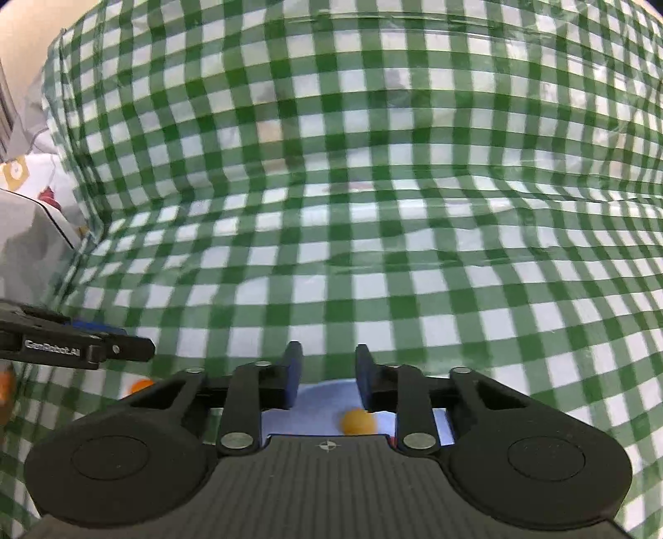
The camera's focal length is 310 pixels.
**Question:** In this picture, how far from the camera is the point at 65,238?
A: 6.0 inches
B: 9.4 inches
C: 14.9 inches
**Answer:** C: 14.9 inches

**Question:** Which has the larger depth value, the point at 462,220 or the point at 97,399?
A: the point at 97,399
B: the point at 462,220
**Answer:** B: the point at 462,220

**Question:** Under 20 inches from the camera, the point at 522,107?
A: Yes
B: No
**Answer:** A: Yes

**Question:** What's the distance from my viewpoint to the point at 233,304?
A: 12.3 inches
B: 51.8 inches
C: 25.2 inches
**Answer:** A: 12.3 inches

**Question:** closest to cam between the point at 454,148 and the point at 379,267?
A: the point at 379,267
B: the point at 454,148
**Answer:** A: the point at 379,267

